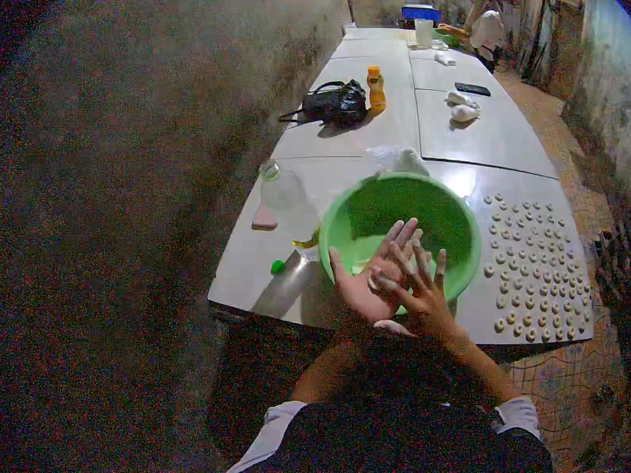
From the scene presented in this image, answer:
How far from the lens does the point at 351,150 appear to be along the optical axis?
70.0 cm

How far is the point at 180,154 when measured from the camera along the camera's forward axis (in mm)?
645

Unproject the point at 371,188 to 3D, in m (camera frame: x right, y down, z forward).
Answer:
(0.115, -0.101, 0.493)

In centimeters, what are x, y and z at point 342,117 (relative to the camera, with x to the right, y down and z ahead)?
(8.8, -42.8, 78.8)

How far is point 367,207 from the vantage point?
494mm

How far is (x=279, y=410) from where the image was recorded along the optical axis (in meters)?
0.286

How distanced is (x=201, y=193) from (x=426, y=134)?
70.8 centimetres

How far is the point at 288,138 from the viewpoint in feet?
2.787

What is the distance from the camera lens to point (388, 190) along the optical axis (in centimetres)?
47.6

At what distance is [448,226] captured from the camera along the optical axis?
401 mm

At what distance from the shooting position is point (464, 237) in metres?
0.375

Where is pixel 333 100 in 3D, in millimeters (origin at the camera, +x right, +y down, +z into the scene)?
(59, -530, 836)

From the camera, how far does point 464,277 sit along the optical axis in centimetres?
35.0
